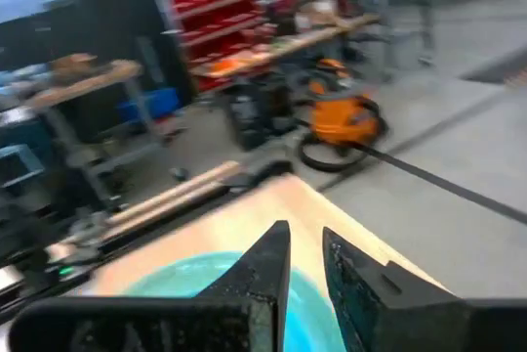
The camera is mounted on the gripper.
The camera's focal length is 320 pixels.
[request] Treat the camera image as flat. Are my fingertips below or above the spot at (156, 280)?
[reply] The fingertips appear above the spot at (156, 280) in the camera image.
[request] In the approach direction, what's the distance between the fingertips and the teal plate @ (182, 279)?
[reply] 76 millimeters ahead.
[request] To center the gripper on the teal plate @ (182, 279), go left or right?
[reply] Confirmed: left.
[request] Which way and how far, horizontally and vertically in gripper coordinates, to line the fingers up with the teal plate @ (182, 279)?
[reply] You'd move 69 millimeters left and 81 millimeters down.
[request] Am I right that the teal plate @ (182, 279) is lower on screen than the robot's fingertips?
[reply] Yes.
